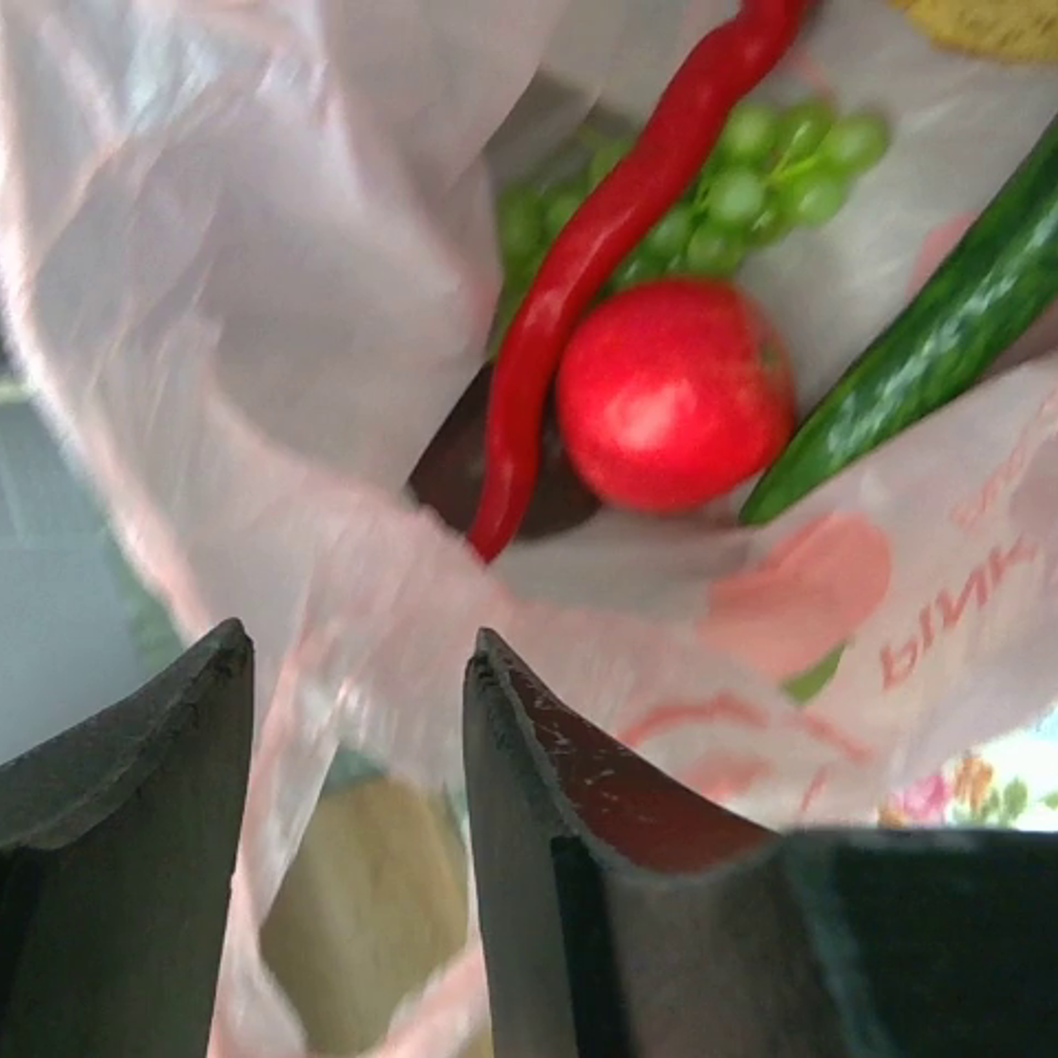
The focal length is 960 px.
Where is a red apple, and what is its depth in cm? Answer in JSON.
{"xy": [673, 395], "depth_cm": 30.1}
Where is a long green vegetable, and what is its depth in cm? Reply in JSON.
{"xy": [1010, 245], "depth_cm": 25.5}
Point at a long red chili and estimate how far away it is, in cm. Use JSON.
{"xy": [616, 221], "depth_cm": 32.5}
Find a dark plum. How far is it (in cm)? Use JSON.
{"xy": [459, 472], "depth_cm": 36.5}
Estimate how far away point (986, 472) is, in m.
0.261
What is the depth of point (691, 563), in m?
0.347
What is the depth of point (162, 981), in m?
0.090
